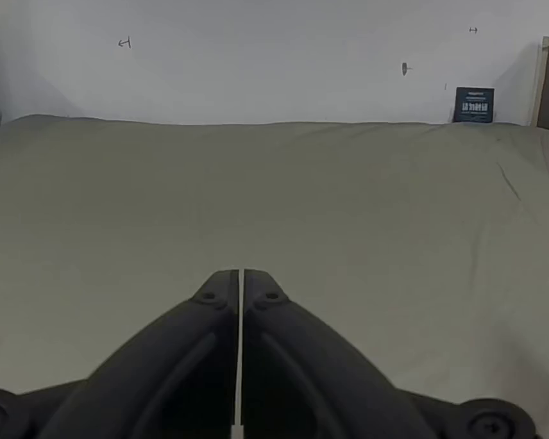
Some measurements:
<question>What's the extra depth of the point at [4, 25] beyond the point at [519, 202]? Use cm.</question>
<answer>approximately 31.1 cm</answer>
<question>Is the separation between the point at [202, 166] and the camera under 100 cm?</question>
<answer>yes</answer>
<question>Between the point at [34, 91] and the point at [37, 4], which is nearer the lens?</question>
<answer>the point at [37, 4]</answer>
<question>Taking depth into account, what's the distance between the point at [219, 90] and the point at [34, 91]? Use cm.</question>
<answer>approximately 75.0 cm</answer>
<question>Need depth of the point at [219, 90] from the camera. Use cm.</question>
<answer>approximately 116.5 cm</answer>
<question>Let me know the depth of the point at [131, 53]. Use cm.</question>
<answer>approximately 108.6 cm</answer>
<question>How much distance lies between the point at [519, 202] and the point at [202, 166], point to point? Use cm.</question>
<answer>approximately 72.7 cm</answer>
